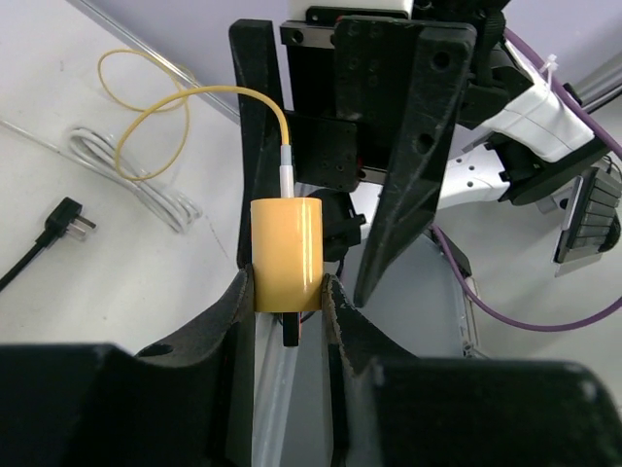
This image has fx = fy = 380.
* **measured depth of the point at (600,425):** 3.1 cm
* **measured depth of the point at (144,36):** 64.9 cm
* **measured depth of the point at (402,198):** 16.8 cm
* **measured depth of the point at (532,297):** 97.7 cm
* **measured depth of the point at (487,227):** 92.6 cm
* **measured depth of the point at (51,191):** 40.7 cm
